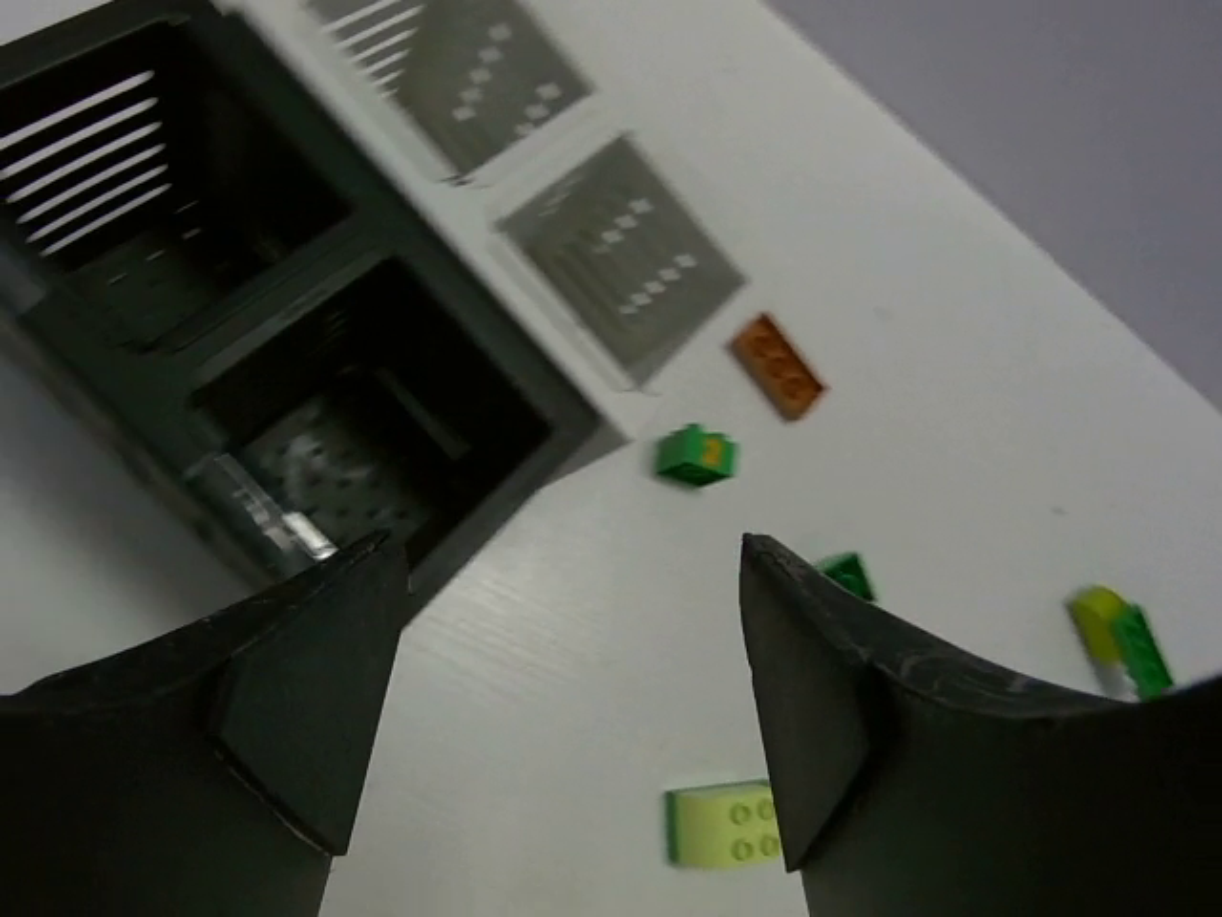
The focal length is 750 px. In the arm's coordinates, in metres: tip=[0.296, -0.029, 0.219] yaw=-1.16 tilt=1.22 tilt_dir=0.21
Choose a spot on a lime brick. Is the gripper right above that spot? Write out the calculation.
Lime brick: pixel (726, 828)
Spot straight below the gripper: (446, 592)
Offset right in the picture ≈ 0.170 m
Offset up in the picture ≈ -0.093 m
Picture right, in the arm's axes = (cos(yaw), sin(yaw)) = (cos(-1.16), sin(-1.16)) = (0.399, -0.917)
Picture up, in the arm's axes = (-sin(yaw), cos(yaw)) = (0.917, 0.399)
Move = offset right × picture right + offset up × picture up = 0.170 × (0.399, -0.917) + (-0.093) × (0.917, 0.399) = (-0.017, -0.193) m
New position = tip + move = (0.296, -0.029) + (-0.017, -0.193) = (0.279, -0.222) m
Distance to move = √((-0.017)² + (-0.193)²) = 0.194 m
Lined up (within 0.02 m)? 0.194 ≥ 0.02, so no
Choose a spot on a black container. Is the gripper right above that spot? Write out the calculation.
Black container: pixel (270, 316)
Spot straight below the gripper: (446, 592)
Offset right in the picture ≈ -0.057 m
Offset up in the picture ≈ 0.075 m
Picture right, in the arm's axes = (cos(yaw), sin(yaw)) = (cos(-1.16), sin(-1.16)) = (0.399, -0.917)
Picture up, in the arm's axes = (-sin(yaw), cos(yaw)) = (0.917, 0.399)
Move = offset right × picture right + offset up × picture up = -0.057 × (0.399, -0.917) + 0.075 × (0.917, 0.399) = (0.046, 0.082) m
New position = tip + move = (0.296, -0.029) + (0.046, 0.082) = (0.342, 0.053) m
Distance to move = √(0.046² + 0.082²) = 0.094 m
Lined up (within 0.02 m)? 0.094 ≥ 0.02, so no
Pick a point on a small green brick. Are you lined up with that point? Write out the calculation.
Small green brick: pixel (697, 457)
Spot straight below the gripper: (446, 592)
Offset right in the picture ≈ 0.155 m
Offset up in the picture ≈ 0.086 m
Picture right, in the arm's axes = (cos(yaw), sin(yaw)) = (cos(-1.16), sin(-1.16)) = (0.399, -0.917)
Picture up, in the arm's axes = (-sin(yaw), cos(yaw)) = (0.917, 0.399)
Move = offset right × picture right + offset up × picture up = 0.155 × (0.399, -0.917) + 0.086 × (0.917, 0.399) = (0.141, -0.108) m
New position = tip + move = (0.296, -0.029) + (0.141, -0.108) = (0.437, -0.137) m
Distance to move = √(0.141² + (-0.108)²) = 0.178 m
Lined up (within 0.02 m)? 0.178 ≥ 0.02, so no
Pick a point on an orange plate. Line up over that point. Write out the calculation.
Orange plate: pixel (778, 365)
Spot straight below the gripper: (446, 592)
Offset right in the picture ≈ 0.230 m
Offset up in the picture ≈ 0.159 m
Picture right, in the arm's axes = (cos(yaw), sin(yaw)) = (cos(-1.16), sin(-1.16)) = (0.399, -0.917)
Picture up, in the arm's axes = (-sin(yaw), cos(yaw)) = (0.917, 0.399)
Move = offset right × picture right + offset up × picture up = 0.230 × (0.399, -0.917) + 0.159 × (0.917, 0.399) = (0.238, -0.147) m
New position = tip + move = (0.296, -0.029) + (0.238, -0.147) = (0.534, -0.176) m
Distance to move = √(0.238² + (-0.147)²) = 0.280 m
Already lined up (within 0.02 m)? 0.280 ≥ 0.02, so no
